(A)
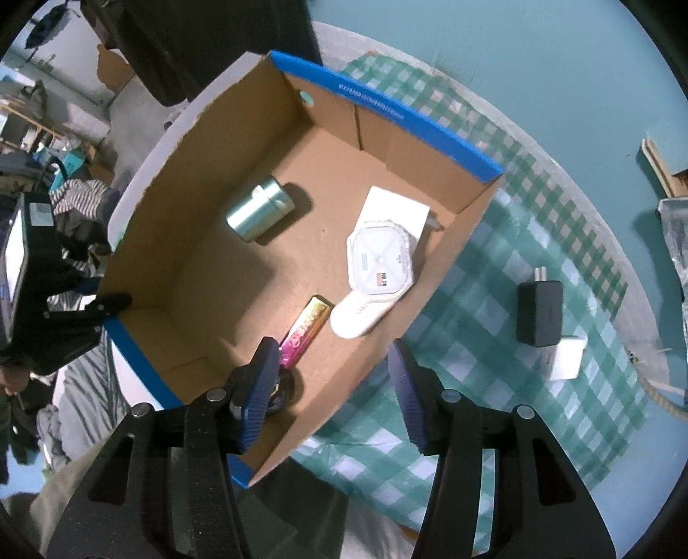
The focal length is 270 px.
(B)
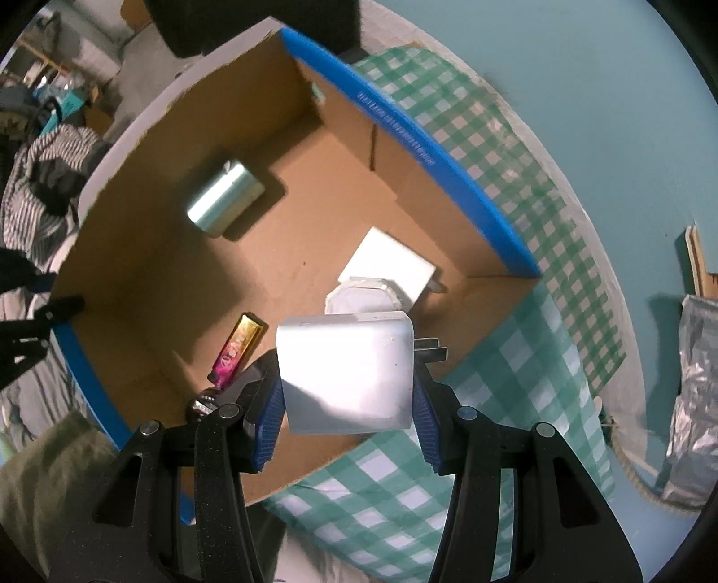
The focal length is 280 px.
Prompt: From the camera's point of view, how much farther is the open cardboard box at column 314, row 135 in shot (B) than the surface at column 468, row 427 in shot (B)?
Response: 155 millimetres

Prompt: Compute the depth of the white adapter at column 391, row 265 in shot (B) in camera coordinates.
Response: 193 millimetres

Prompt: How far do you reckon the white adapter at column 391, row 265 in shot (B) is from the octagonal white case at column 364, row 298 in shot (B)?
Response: 36 millimetres

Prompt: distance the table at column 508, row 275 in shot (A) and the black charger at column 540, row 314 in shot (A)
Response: 56 millimetres

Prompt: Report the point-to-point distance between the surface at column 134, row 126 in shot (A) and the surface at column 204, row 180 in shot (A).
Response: 1793 millimetres

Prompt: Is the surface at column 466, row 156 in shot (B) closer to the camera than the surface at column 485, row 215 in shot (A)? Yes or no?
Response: no

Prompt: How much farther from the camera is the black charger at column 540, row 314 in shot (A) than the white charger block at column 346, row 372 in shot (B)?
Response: 97 millimetres

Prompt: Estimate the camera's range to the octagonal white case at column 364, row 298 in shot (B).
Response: 174 millimetres

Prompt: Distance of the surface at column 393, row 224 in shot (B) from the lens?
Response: 220 millimetres

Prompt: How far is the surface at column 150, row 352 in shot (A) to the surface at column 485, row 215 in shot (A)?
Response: 358 millimetres

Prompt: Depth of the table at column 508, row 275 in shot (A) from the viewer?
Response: 231 millimetres

